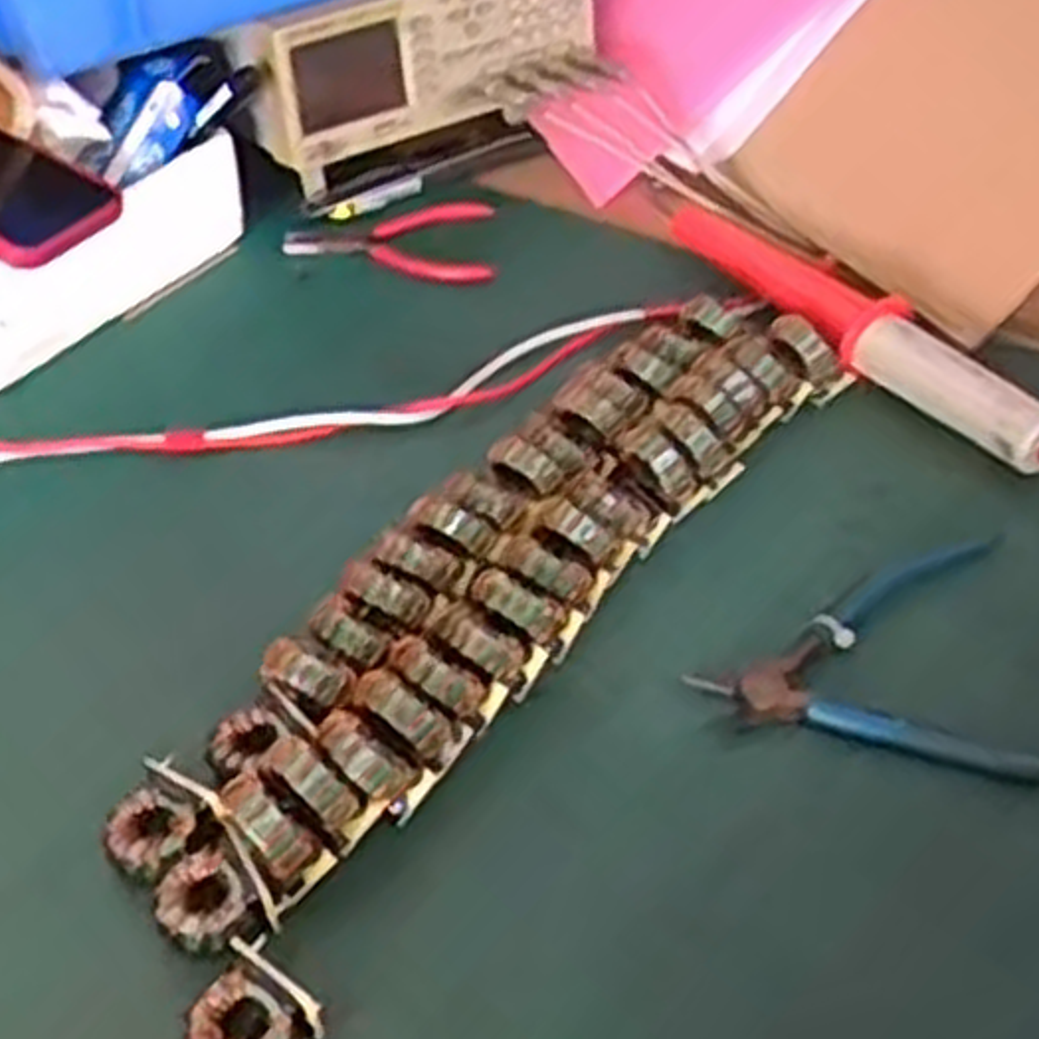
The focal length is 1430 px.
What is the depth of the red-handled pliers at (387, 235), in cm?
84.5
